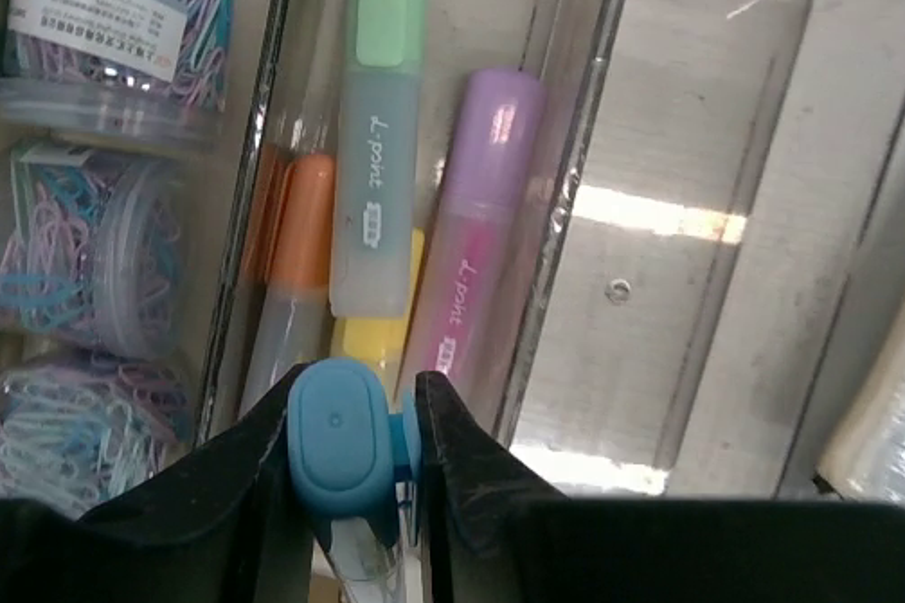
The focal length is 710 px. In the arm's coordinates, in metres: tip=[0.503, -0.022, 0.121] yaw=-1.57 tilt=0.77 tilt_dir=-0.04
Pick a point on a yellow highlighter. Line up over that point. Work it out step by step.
Yellow highlighter: pixel (367, 339)
Spot straight below the gripper: (371, 385)
Offset right in the image ≈ -0.002 m
Offset up in the image ≈ -0.002 m
Image right, in the arm's axes = (cos(yaw), sin(yaw)) = (cos(-1.57), sin(-1.57)) = (0.001, -1.000)
Image up, in the arm's axes = (-sin(yaw), cos(yaw)) = (1.000, 0.001)
Move = offset right × image right + offset up × image up = -0.002 × (0.001, -1.000) + (-0.002) × (1.000, 0.001) = (-0.002, 0.002) m
Target = tip + move = (0.503, -0.022) + (-0.002, 0.002) = (0.501, -0.020) m
Distance to move = √((-0.002)² + 0.002²) = 0.003 m
Lined up before moving (within 0.02 m)? 0.003 < 0.02, so yes
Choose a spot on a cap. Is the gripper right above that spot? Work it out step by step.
Cap: pixel (504, 101)
Spot straight below the gripper: (371, 385)
Offset right in the image ≈ 0.040 m
Offset up in the image ≈ 0.070 m
Image right, in the arm's axes = (cos(yaw), sin(yaw)) = (cos(-1.57), sin(-1.57)) = (0.001, -1.000)
Image up, in the arm's axes = (-sin(yaw), cos(yaw)) = (1.000, 0.001)
Move = offset right × image right + offset up × image up = 0.040 × (0.001, -1.000) + 0.070 × (1.000, 0.001) = (0.070, -0.040) m
Target = tip + move = (0.503, -0.022) + (0.070, -0.040) = (0.573, -0.062) m
Distance to move = √(0.070² + (-0.040)²) = 0.081 m
Lined up (within 0.02 m)? 0.081 ≥ 0.02, so no
